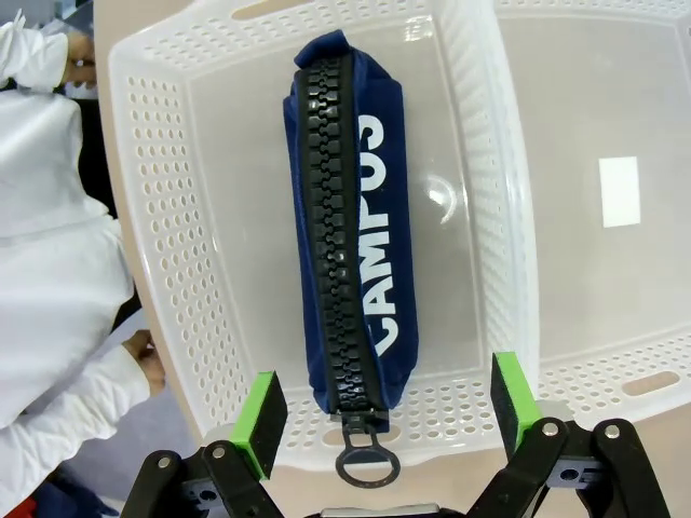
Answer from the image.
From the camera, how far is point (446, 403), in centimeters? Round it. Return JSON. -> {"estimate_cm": 26}
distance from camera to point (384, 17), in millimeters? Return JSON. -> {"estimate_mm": 220}
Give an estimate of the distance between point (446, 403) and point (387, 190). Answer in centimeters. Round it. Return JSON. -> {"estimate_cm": 15}
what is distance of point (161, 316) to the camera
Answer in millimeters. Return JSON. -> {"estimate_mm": 221}
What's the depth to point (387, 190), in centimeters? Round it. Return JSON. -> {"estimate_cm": 24}
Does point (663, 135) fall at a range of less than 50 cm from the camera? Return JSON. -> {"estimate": true}
